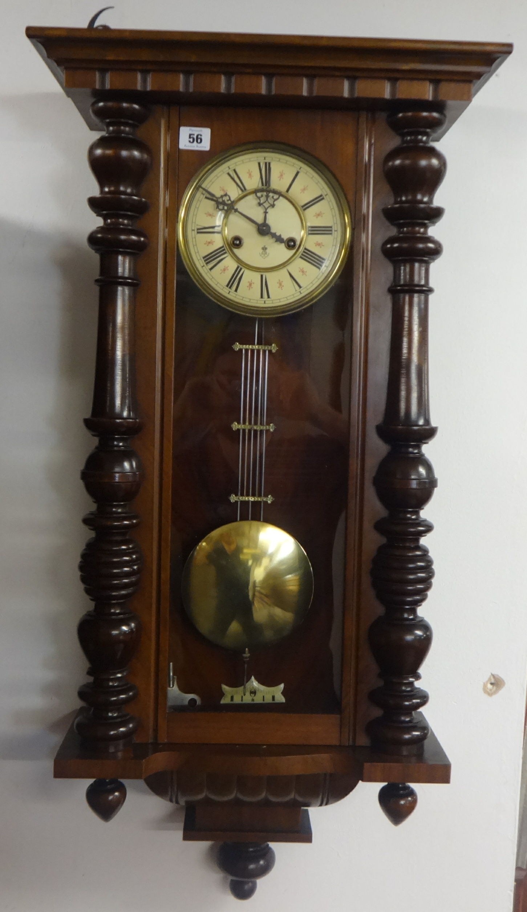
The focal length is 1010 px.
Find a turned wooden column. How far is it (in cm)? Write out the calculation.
Position in the image: (114, 441)
Edges: (108, 813), (120, 101)
Apparent size = √((120 − 108)² + (813 − 101)²) = 712 px
True size ≈ 74.2 cm
Depth = focal length × true size ÷ apparent size = 1010 × 74.2 ÷ 712 = 105.3 cm
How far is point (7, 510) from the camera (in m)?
1.245
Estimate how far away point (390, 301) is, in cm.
107.2
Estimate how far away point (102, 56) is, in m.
1.015
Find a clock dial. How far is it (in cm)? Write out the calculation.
Position in the image: (263, 229)
Edges: (232, 149), (296, 309)
Apparent size = √((296 − 232)² + (309 − 149)²) = 172 px
True size ≈ 18.5 cm
Depth = focal length × true size ÷ apparent size = 1010 × 18.5 ÷ 172 = 108.6 cm
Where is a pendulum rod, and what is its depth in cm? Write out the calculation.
Position in the image: (252, 418)
Edges: (249, 518), (256, 319)
Apparent size = √((256 − 249)² + (518 − 319)²) = 199 px
True size ≈ 22.1 cm
Depth = focal length × true size ÷ apparent size = 1010 × 22.1 ÷ 199 = 112.2 cm
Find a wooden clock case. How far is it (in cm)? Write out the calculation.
Position in the image: (136, 417)
Edges: (244, 896), (270, 40)
Apparent size = √((270 − 244)² + (896 − 40)²) = 856 px
True size ≈ 90.5 cm
Depth = focal length × true size ÷ apparent size = 1010 × 90.5 ÷ 856 = 106.8 cm
